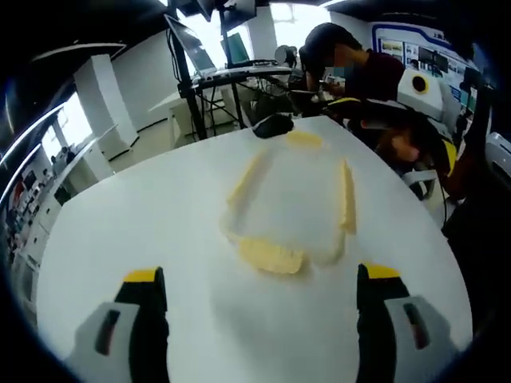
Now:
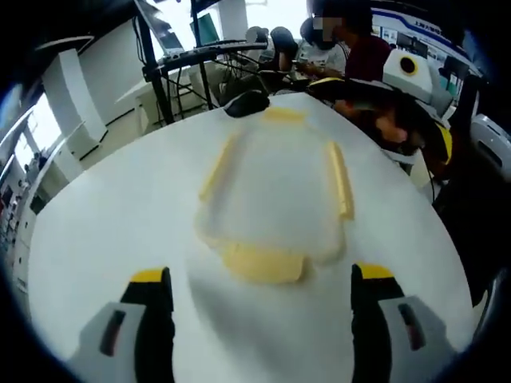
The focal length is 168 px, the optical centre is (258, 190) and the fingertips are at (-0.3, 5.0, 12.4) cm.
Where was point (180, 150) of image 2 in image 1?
[212, 163]
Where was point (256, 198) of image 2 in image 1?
[274, 206]
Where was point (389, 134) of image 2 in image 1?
[403, 153]
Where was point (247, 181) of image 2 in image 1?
[268, 192]
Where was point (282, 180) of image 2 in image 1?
[297, 193]
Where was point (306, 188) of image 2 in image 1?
[316, 201]
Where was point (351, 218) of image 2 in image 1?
[352, 228]
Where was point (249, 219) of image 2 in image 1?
[266, 222]
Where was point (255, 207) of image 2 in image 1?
[272, 212]
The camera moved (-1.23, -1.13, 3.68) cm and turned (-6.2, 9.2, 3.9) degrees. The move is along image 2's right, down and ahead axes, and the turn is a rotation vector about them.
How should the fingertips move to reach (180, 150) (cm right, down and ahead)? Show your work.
Match in image 1: (212, 163)
Lens distortion: small
Corrected for the turn = (212, 163) rotated by (6.2, -9.2, -3.9) degrees = (177, 146)
Parallax in y = 146 - 150 = -4 px, too small to triangulate
Depth ≈ 25.5 cm
Right of the camera ≈ -13.2 cm
Down from the camera ≈ -6.7 cm
Offset = (right, down, depth) - fingertips = (-13.2, -6.7, 25.5) - (-0.3, 5.0, 12.4) = (-12.9, -11.7, 13.1) cm
Between the fingers? no
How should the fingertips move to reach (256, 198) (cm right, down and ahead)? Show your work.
Match in image 1: (274, 206)
Lens distortion: small
Corrected for the turn = (274, 206) rotated by (6.2, -9.2, -3.9) degrees = (247, 188)
Parallax in y = 188 - 198 = -10 px
Pixels from centre = 188 - 190 = -2 px
Depth = (focal length · move down - pixels from centre · move ahead) / parallax = (168 · (-1.13) - (-2) · 3.68) / (-10) = (-189.84 - (-7.36)) / (-10) = -182.48 / (-10) = 18.2 cm
Right of the camera = (x - centre x) · depth / focal length = (256 - 258) · 18.2 / 168 = -0.2 cm
Down from the camera = (y - centre y) · depth / focal length = (198 - 190) · 18.2 / 168 = 0.9 cm
Offset = (right, down, depth) - fingertips = (-0.2, 0.9, 18.2) - (-0.3, 5.0, 12.4) = (0.1, -4.1, 5.8) cm
Between the fingers? no
